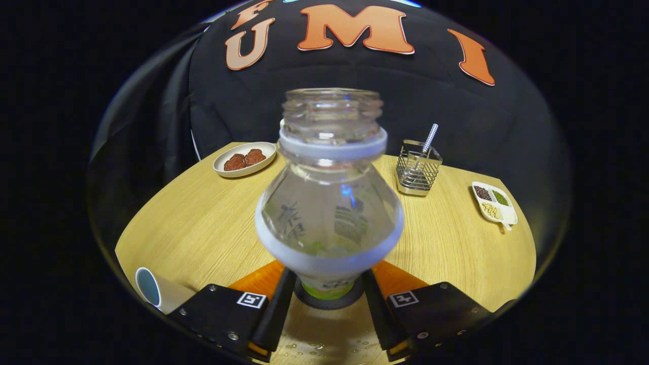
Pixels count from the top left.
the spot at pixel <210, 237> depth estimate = 24 centimetres
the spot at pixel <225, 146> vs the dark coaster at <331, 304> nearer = the dark coaster at <331, 304>
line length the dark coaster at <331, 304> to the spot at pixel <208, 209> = 32 centimetres
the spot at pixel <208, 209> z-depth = 29 centimetres
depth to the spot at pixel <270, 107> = 55 centimetres
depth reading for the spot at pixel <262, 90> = 50 centimetres
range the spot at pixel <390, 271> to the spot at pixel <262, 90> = 71 centimetres
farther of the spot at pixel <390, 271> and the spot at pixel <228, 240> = the spot at pixel <228, 240>
